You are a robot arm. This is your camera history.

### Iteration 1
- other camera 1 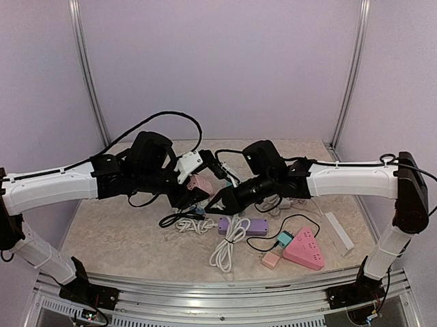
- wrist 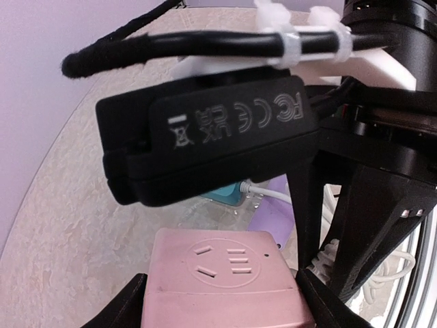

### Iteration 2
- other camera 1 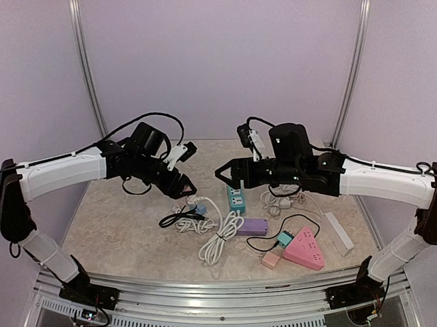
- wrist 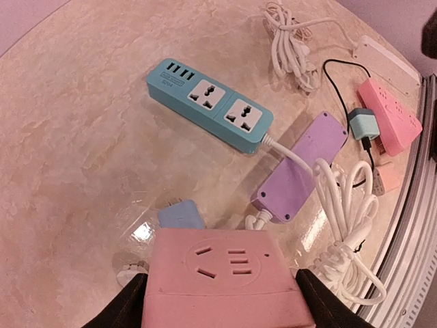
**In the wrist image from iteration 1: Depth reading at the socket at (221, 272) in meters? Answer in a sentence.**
From where the picture was taken, the socket at (221, 272) is about 0.086 m away.

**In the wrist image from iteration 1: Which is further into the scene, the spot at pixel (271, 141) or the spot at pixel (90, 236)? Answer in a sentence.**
When the spot at pixel (271, 141) and the spot at pixel (90, 236) are compared by camera distance, the farther is the spot at pixel (90, 236).

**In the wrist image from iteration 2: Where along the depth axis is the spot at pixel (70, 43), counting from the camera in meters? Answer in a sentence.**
As far as I can tell, the spot at pixel (70, 43) is 0.309 m from the camera.

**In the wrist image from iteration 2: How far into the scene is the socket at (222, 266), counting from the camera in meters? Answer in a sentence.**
The socket at (222, 266) is at a depth of 0.090 m.

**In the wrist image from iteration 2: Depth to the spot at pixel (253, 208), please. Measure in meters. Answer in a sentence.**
From where the picture was taken, the spot at pixel (253, 208) is about 0.278 m away.

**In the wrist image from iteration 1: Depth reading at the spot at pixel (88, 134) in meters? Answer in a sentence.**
Measured from the camera, the spot at pixel (88, 134) is 0.460 m away.

